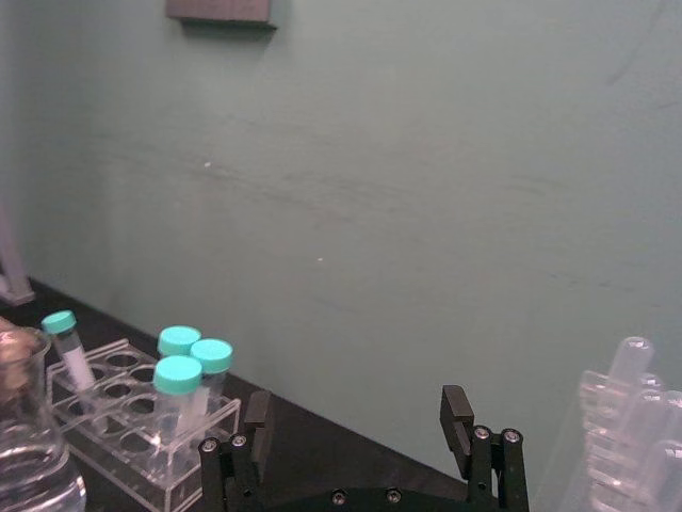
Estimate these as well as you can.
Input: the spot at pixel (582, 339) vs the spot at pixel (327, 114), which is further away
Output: spot at pixel (327, 114)
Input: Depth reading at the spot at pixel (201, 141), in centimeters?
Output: 93.3
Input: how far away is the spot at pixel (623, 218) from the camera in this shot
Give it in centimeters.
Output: 61.4
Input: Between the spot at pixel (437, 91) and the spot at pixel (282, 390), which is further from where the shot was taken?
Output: spot at pixel (282, 390)
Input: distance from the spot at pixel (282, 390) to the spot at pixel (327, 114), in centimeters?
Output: 62.1
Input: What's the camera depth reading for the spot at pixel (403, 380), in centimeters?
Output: 84.0
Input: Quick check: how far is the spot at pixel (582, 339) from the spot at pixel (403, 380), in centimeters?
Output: 33.2
